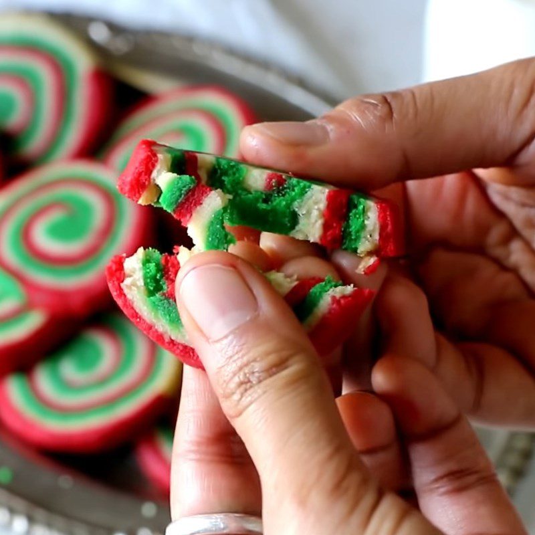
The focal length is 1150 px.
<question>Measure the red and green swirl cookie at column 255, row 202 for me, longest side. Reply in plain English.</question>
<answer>It comes to about 5.6 cm.</answer>
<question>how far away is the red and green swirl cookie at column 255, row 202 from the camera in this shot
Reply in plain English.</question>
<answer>Its depth is about 23.0 cm.</answer>
